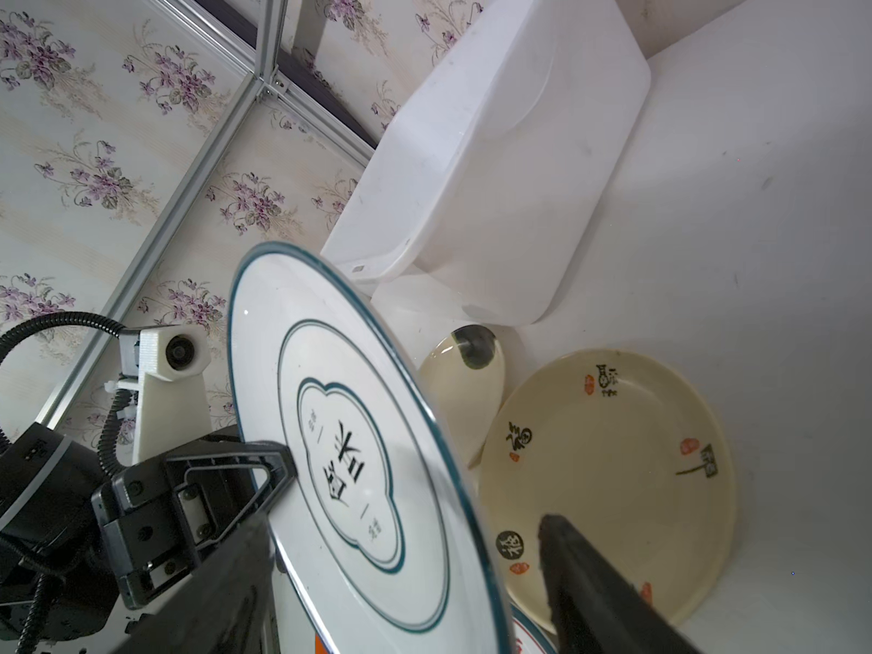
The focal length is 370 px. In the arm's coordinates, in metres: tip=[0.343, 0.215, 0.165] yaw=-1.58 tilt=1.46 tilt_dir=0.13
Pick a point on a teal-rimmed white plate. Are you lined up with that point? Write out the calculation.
Teal-rimmed white plate: at (381, 541)
Going straight down, the gripper lands at: (690, 646)
Error right in the picture: about -0.037 m
Error up in the picture: about 0.017 m
Picture right, in the arm's axes = (cos(yaw), sin(yaw)) = (cos(-1.58), sin(-1.58)) = (-0.009, -1.000)
Picture up, in the arm's axes = (-sin(yaw), cos(yaw)) = (1.000, -0.009)
Move = error right * picture right + error up * picture up = -0.037 * (-0.009, -1.000) + 0.017 * (1.000, -0.009) = (0.017, 0.037) m
Goal = tip + move = (0.343, 0.215) + (0.017, 0.037) = (0.360, 0.252) m
Distance to move = sqrt(0.017^2 + 0.037^2) = 0.041 m
Lined up (within 0.02 m)? 0.041 >= 0.02, so no
